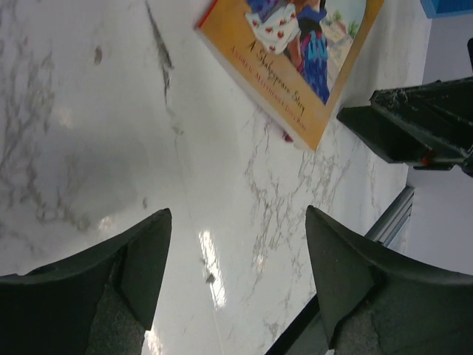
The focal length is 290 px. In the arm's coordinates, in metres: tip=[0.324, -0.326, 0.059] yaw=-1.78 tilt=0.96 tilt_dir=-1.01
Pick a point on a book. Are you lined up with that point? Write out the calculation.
Book: at (290, 51)
Spot straight below the gripper: (182, 194)
Offset right in the picture ≈ 0.084 m
Offset up in the picture ≈ 0.090 m
Picture right, in the arm's axes = (cos(yaw), sin(yaw)) = (cos(-1.78), sin(-1.78)) = (-0.208, -0.978)
Picture up, in the arm's axes = (-sin(yaw), cos(yaw)) = (0.978, -0.208)
Move = offset right × picture right + offset up × picture up = 0.084 × (-0.208, -0.978) + 0.090 × (0.978, -0.208) = (0.071, -0.101) m
Goal = tip + move = (0.324, -0.326) + (0.071, -0.101) = (0.395, -0.427) m
Length of the move = √(0.071² + (-0.101)²) = 0.123 m
Lined up (within 0.02 m)? 0.123 ≥ 0.02, so no
